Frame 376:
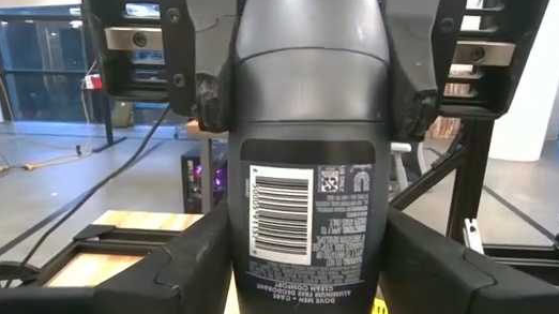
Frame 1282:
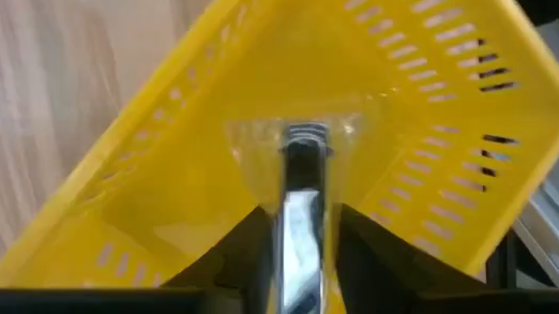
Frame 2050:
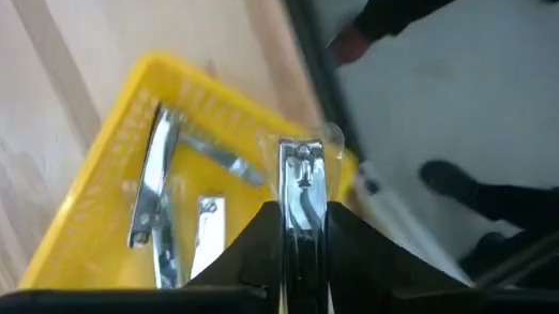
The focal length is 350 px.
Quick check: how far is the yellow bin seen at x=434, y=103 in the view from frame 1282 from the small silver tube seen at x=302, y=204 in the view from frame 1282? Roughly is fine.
9 cm
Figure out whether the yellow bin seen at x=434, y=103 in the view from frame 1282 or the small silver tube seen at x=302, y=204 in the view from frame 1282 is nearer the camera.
The small silver tube
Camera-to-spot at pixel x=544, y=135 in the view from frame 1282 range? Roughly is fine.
12 cm
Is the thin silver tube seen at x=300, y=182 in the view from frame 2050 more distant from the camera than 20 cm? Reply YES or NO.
NO
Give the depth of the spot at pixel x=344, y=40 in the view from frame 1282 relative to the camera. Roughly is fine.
15 cm
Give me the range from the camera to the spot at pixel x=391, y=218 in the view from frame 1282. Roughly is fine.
15 cm
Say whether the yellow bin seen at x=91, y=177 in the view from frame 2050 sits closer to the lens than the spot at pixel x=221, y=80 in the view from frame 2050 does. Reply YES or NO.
YES
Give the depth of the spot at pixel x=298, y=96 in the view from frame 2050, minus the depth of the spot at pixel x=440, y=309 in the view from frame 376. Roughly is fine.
16 cm
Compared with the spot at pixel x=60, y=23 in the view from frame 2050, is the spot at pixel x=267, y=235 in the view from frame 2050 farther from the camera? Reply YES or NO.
NO
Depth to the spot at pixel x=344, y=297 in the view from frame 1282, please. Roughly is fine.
9 cm
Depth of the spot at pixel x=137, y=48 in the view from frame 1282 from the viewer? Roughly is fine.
12 cm
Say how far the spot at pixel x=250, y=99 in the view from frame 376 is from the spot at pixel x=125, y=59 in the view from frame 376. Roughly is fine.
10 cm
